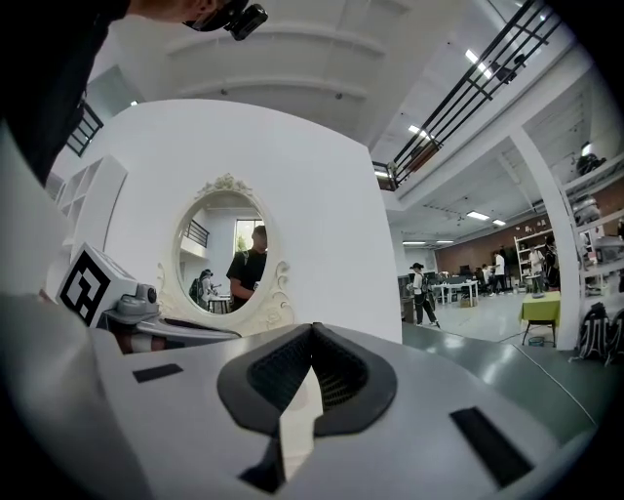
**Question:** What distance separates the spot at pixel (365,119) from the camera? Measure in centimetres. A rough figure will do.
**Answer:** 286 cm

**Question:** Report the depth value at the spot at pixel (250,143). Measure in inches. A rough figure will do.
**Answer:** 29 in

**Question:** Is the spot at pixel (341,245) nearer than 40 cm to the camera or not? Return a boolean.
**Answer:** False

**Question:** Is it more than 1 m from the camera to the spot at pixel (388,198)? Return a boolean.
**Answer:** True

